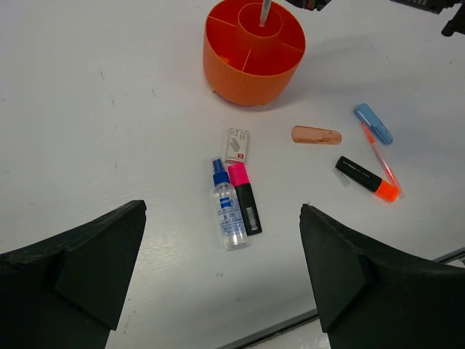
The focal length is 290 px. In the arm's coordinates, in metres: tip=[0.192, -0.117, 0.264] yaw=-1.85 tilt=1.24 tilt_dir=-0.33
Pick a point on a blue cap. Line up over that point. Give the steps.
Blue cap: pixel (364, 112)
Where the gripper would land: (196, 254)
Error right in the image ≈ 0.274 m
Error up in the image ≈ 0.244 m
Image right, in the arm's axes = (cos(yaw), sin(yaw)) = (cos(-1.85), sin(-1.85)) = (-0.276, -0.961)
Image up, in the arm's axes = (-sin(yaw), cos(yaw)) = (0.961, -0.276)
Move = error right × image right + error up × image up = 0.274 × (-0.276, -0.961) + 0.244 × (0.961, -0.276) = (0.159, -0.331) m
Target = tip + move = (0.192, -0.117) + (0.159, -0.331) = (0.351, -0.448) m
Distance to move = √(0.159² + (-0.331)²) = 0.367 m
Lined up already (within 0.02 m)? 0.367 ≥ 0.02, so no
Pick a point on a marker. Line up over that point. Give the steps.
Marker: pixel (237, 172)
Where the gripper would land: (196, 254)
Error right in the image ≈ 0.053 m
Error up in the image ≈ 0.116 m
Image right, in the arm's axes = (cos(yaw), sin(yaw)) = (cos(-1.85), sin(-1.85)) = (-0.276, -0.961)
Image up, in the arm's axes = (-sin(yaw), cos(yaw)) = (0.961, -0.276)
Move = error right × image right + error up × image up = 0.053 × (-0.276, -0.961) + 0.116 × (0.961, -0.276) = (0.097, -0.083) m
Target = tip + move = (0.192, -0.117) + (0.097, -0.083) = (0.289, -0.200) m
Distance to move = √(0.097² + (-0.083)²) = 0.128 m
Lined up already (within 0.02 m)? 0.128 ≥ 0.02, so no
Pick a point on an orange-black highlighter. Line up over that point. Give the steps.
Orange-black highlighter: pixel (360, 174)
Where the gripper would land: (196, 254)
Error right in the image ≈ 0.251 m
Error up in the image ≈ 0.127 m
Image right, in the arm's axes = (cos(yaw), sin(yaw)) = (cos(-1.85), sin(-1.85)) = (-0.276, -0.961)
Image up, in the arm's axes = (-sin(yaw), cos(yaw)) = (0.961, -0.276)
Move = error right × image right + error up × image up = 0.251 × (-0.276, -0.961) + 0.127 × (0.961, -0.276) = (0.053, -0.276) m
Target = tip + move = (0.192, -0.117) + (0.053, -0.276) = (0.245, -0.393) m
Distance to move = √(0.053² + (-0.276)²) = 0.281 m
Lined up already (within 0.02 m)? 0.281 ≥ 0.02, so no
